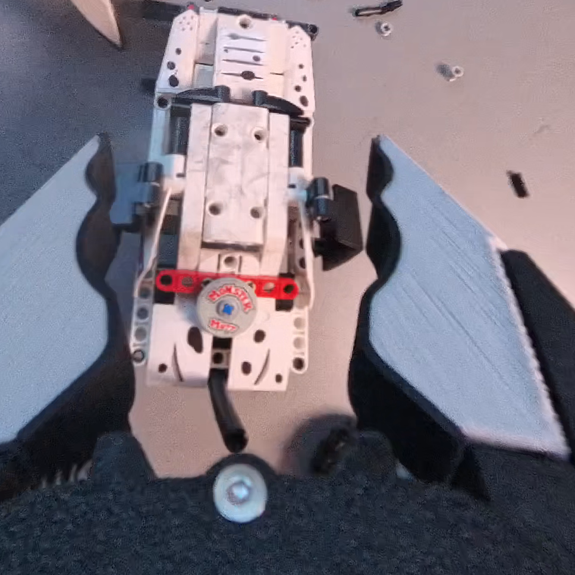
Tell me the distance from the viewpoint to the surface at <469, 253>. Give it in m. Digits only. 0.094
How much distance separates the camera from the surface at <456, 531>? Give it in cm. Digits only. 5.7
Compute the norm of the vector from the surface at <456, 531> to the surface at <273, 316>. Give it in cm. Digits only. 10.0
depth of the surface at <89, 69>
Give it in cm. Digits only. 24.1
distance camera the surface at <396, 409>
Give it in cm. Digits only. 7.5
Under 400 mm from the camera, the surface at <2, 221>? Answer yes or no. Yes.
